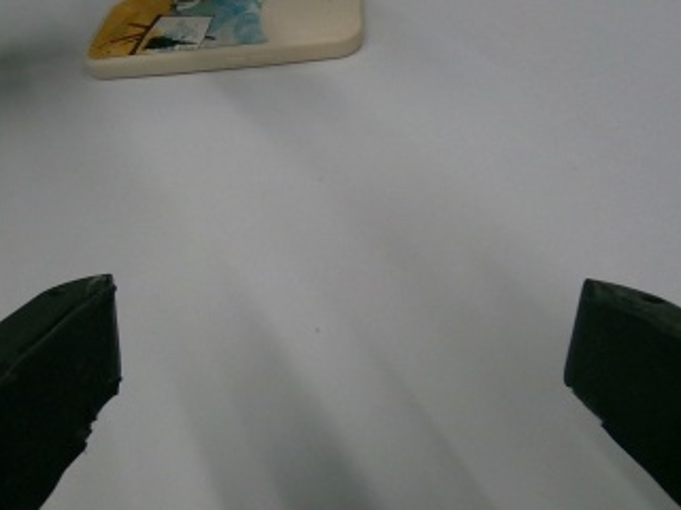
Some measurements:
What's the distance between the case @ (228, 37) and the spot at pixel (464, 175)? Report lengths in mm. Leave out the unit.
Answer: 162
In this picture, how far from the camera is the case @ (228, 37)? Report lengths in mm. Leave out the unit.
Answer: 263
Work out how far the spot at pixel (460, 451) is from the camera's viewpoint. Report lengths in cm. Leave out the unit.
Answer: 13.6
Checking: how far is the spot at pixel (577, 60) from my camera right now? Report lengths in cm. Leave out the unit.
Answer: 24.0
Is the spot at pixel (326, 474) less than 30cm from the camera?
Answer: Yep.
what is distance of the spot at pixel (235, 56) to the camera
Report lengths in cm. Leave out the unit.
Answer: 25.7
